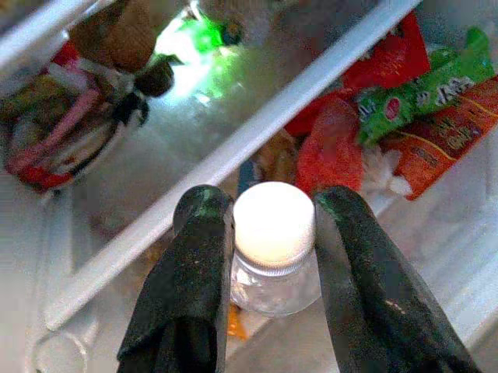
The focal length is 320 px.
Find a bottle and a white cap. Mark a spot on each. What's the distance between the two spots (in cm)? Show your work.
Bottle: at (275, 283), depth ~ 10.8 cm
White cap: at (274, 214), depth ~ 9.5 cm
Gap across the image ~ 2.5 cm
Depth gap = 10.8 - 9.5 = 1.3 cm
Straight-line distance = sqrt(gap across the image**2 + depth gap**2) = sqrt(2.5**2 + 1.3**2) = 2.8 cm
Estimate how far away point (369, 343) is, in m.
0.061
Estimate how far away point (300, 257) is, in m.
0.094
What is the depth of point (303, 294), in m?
0.113
